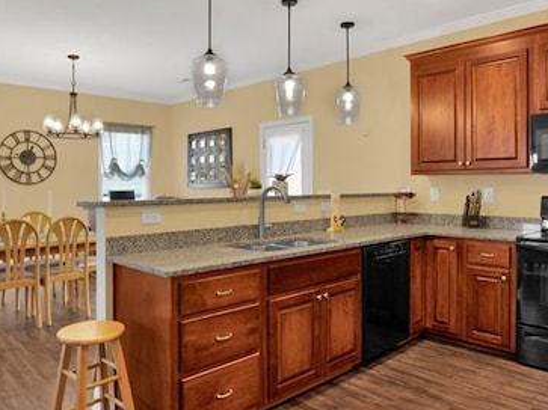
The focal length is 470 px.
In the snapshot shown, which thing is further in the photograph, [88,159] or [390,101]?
[88,159]

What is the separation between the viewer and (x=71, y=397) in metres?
2.80

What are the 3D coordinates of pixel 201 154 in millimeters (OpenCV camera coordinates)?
(-1107, -774, 7054)

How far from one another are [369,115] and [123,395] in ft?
11.8

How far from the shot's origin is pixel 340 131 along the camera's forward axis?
5094 millimetres

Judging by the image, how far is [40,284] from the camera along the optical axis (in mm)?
4364

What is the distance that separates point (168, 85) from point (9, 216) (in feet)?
8.84

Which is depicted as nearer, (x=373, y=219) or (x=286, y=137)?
(x=373, y=219)

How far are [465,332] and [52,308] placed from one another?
13.0ft

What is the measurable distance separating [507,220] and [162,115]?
17.9ft

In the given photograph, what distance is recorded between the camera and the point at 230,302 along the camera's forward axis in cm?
235

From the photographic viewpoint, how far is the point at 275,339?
258cm

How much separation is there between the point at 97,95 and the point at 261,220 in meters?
4.70

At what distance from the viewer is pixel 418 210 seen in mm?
4412

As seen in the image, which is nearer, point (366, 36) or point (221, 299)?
point (221, 299)

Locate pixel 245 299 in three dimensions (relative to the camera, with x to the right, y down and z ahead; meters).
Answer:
(-0.15, 0.48, 2.41)

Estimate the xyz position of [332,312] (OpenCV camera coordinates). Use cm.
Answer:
(36, 67, 294)

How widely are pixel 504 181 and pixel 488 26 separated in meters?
1.33

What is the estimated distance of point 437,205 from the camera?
4.30m

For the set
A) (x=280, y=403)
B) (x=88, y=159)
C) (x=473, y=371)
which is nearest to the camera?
(x=280, y=403)

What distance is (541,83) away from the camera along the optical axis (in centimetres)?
337

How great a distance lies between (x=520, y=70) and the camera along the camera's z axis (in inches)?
136

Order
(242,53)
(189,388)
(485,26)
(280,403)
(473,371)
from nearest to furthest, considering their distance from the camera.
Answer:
(189,388), (280,403), (473,371), (485,26), (242,53)
